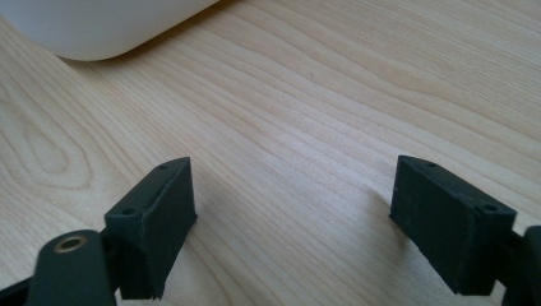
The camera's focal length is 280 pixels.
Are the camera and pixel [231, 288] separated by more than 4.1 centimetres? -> yep
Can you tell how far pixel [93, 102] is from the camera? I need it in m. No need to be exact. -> about 0.14 metres
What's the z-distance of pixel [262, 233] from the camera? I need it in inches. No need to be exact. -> about 4 inches
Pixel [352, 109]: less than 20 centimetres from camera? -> yep
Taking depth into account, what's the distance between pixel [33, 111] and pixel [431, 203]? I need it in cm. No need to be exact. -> about 17 centimetres
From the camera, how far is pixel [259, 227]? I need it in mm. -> about 106 millimetres
